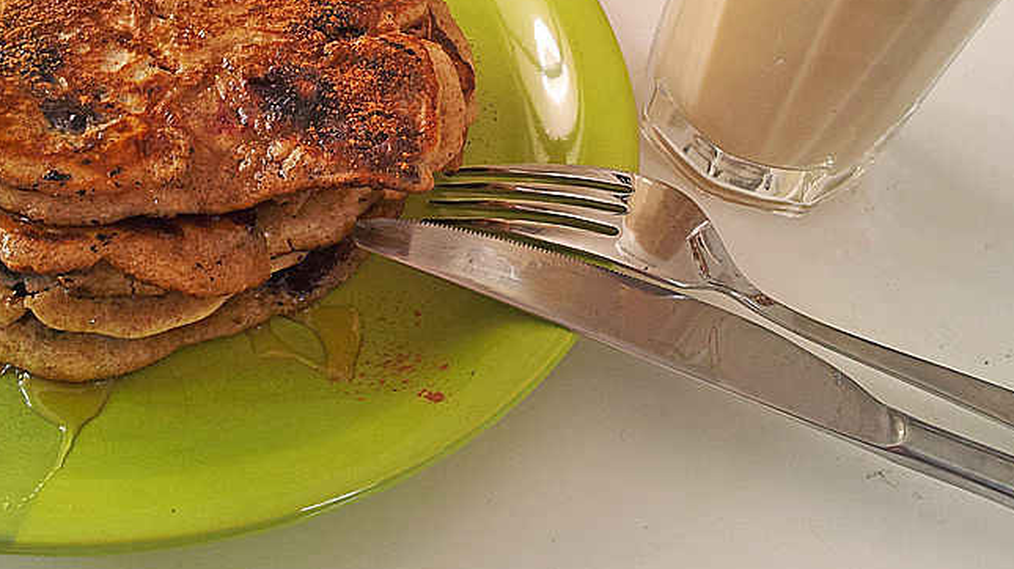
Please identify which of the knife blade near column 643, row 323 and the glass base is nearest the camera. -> The knife blade.
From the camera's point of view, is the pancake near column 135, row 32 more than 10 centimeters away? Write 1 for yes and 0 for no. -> 1
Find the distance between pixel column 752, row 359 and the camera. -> 32.7 centimeters.
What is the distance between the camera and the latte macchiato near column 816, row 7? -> 35.4 centimeters.
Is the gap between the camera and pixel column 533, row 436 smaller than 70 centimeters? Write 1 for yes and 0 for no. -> 1
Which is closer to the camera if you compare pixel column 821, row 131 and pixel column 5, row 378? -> Pixel column 5, row 378.
